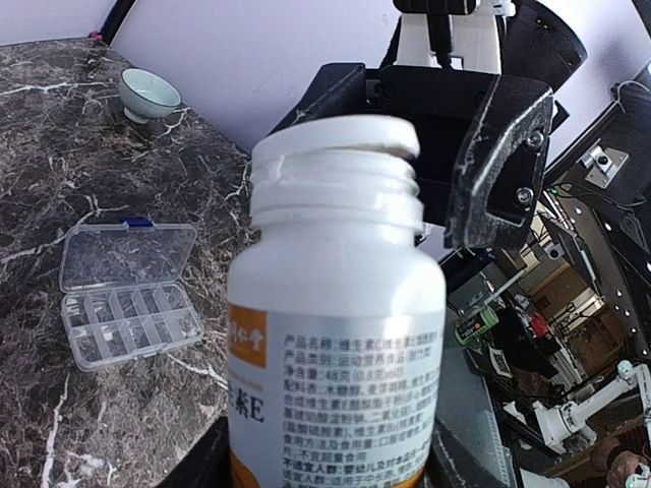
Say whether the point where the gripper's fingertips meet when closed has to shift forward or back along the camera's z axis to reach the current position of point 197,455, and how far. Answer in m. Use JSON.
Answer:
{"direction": "back", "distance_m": 0.024}

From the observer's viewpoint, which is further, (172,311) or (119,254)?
(172,311)

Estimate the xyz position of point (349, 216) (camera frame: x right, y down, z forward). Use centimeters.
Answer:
(0.6, -0.5, 6.2)

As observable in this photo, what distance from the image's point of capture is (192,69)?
0.68 m

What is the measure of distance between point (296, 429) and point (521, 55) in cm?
21.0

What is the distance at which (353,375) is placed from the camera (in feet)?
0.18

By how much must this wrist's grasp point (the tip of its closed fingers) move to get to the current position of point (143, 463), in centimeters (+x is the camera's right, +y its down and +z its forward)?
(-13.3, 11.0, 11.3)

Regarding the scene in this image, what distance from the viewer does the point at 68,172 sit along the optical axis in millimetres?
327

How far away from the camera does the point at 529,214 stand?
0.12m

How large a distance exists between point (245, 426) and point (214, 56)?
782 mm

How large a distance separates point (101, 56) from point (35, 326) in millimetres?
587

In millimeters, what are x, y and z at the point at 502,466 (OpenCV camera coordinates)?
(379, 449, 542)

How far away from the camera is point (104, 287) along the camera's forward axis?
0.917ft

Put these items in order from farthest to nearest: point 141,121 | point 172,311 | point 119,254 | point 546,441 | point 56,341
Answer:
point 546,441 → point 141,121 → point 172,311 → point 119,254 → point 56,341

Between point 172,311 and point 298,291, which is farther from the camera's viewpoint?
point 172,311

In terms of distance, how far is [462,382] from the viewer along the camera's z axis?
66.5cm

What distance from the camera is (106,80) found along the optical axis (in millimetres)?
497

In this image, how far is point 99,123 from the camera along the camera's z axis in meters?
0.42

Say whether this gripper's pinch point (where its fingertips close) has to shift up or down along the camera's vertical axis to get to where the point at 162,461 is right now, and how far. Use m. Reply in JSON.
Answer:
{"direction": "down", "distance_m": 0.112}

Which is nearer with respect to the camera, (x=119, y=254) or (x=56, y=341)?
(x=56, y=341)

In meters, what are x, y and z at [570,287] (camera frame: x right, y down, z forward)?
(3.464, 0.569, 3.887)

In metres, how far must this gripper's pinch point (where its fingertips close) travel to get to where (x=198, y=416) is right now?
0.23

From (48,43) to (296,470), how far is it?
0.74 meters

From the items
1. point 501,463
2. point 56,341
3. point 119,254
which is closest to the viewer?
point 56,341

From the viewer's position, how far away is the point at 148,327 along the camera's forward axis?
29.0cm

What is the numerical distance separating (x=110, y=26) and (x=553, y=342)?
4.37 metres

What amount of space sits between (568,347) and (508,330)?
1.58 metres
